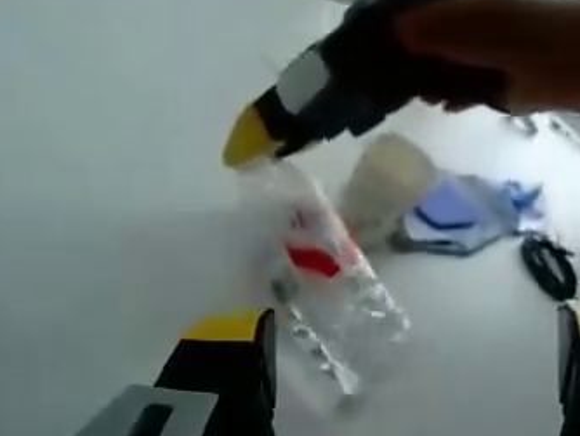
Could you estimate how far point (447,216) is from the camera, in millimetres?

384 millimetres.

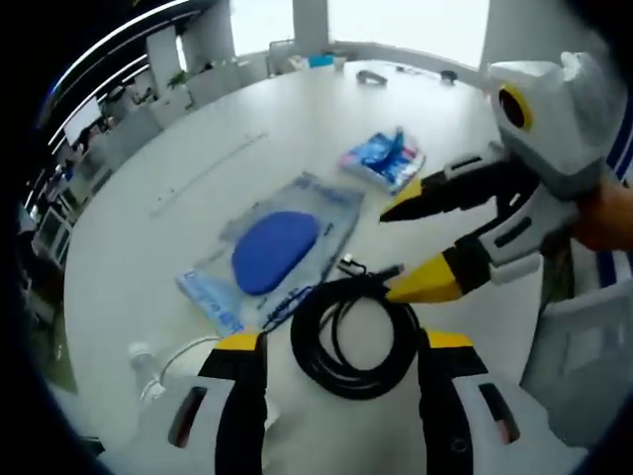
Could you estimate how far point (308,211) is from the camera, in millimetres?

248 millimetres.

